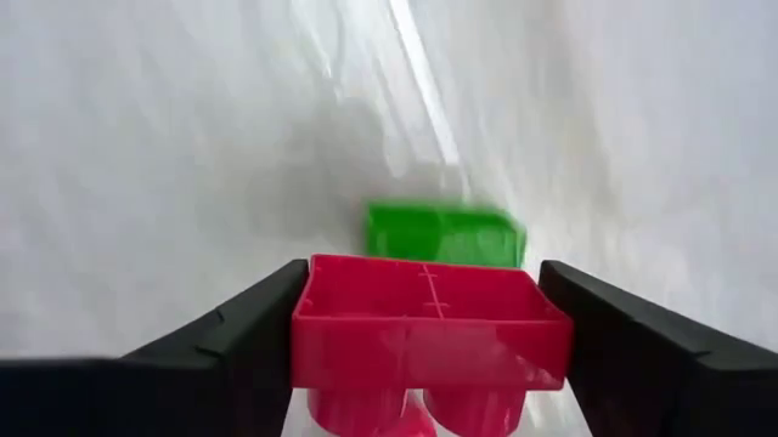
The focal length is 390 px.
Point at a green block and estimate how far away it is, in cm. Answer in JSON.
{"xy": [445, 234], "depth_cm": 17.2}
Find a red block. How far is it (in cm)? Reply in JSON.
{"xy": [428, 327], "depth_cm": 7.6}
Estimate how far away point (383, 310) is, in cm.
9.7
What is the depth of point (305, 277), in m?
0.10
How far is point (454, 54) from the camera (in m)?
0.17
